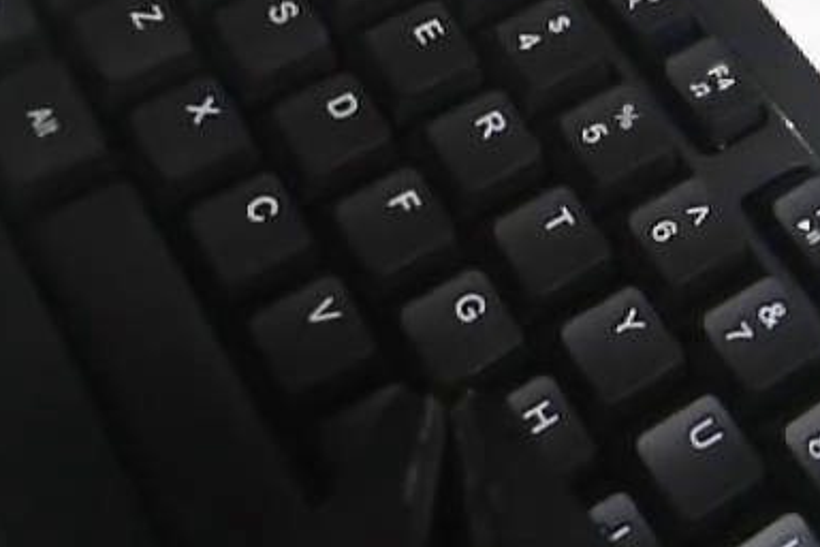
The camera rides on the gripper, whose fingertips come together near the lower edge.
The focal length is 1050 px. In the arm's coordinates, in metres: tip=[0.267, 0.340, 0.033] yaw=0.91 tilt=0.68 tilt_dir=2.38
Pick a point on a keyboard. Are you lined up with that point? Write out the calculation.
Keyboard: pixel (393, 82)
Going straight down, the gripper lands at: (426, 535)
Gap right in the image ≈ -0.006 m
Gap up in the image ≈ 0.068 m
Image right, in the arm's axes = (cos(yaw), sin(yaw)) = (cos(0.91), sin(0.91)) = (0.614, 0.790)
Image up, in the arm's axes = (-sin(yaw), cos(yaw)) = (-0.790, 0.614)
Move = gap right × image right + gap up × image up = -0.006 × (0.614, 0.790) + 0.068 × (-0.790, 0.614) = (-0.057, 0.037) m
Target = tip + move = (0.267, 0.340) + (-0.057, 0.037) = (0.210, 0.377) m
Distance to move = √((-0.057)² + 0.037²) = 0.068 m
Lined up (within 0.02 m)? 0.068 ≥ 0.02, so no
